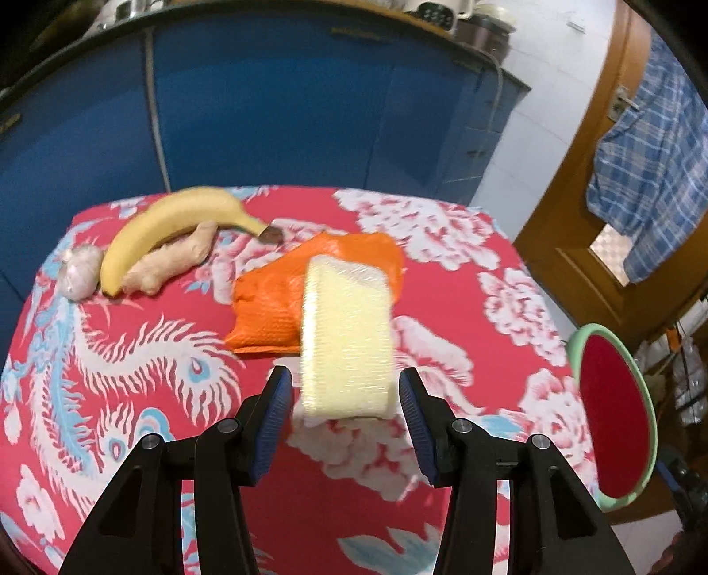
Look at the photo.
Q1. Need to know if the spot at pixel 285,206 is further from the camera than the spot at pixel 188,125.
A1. No

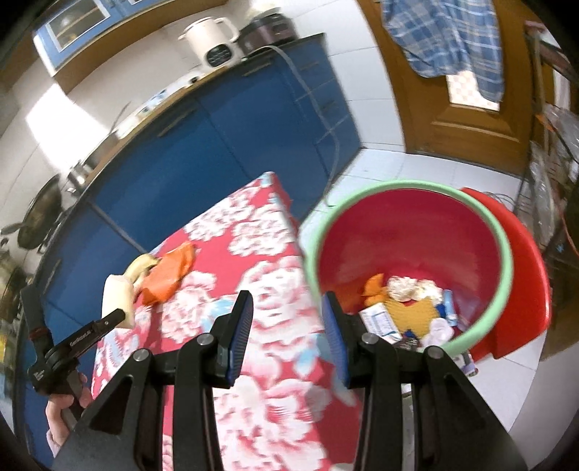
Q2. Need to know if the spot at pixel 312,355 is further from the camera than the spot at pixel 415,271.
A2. No

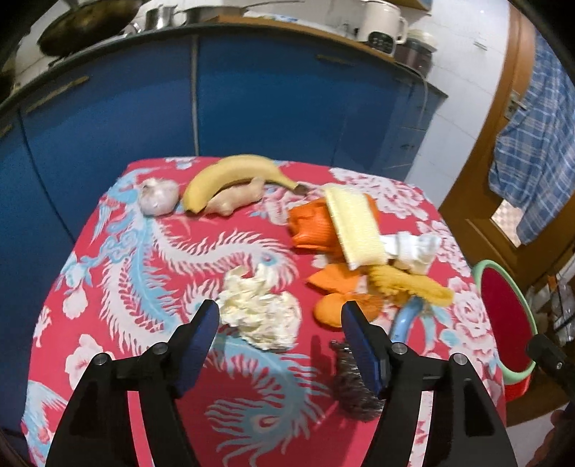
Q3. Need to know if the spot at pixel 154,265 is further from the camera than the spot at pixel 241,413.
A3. Yes

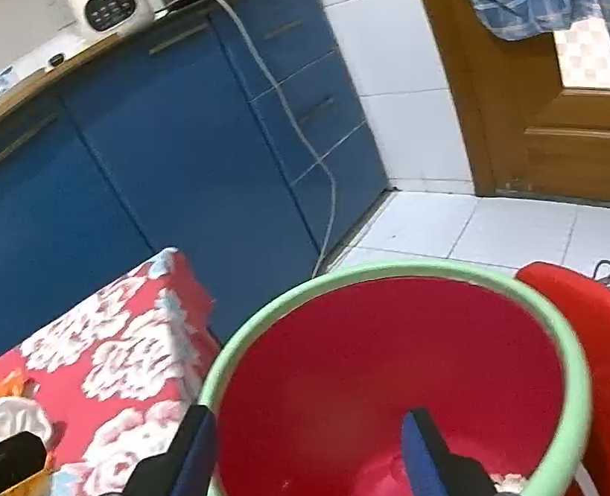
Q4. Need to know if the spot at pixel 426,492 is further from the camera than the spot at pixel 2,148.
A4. No

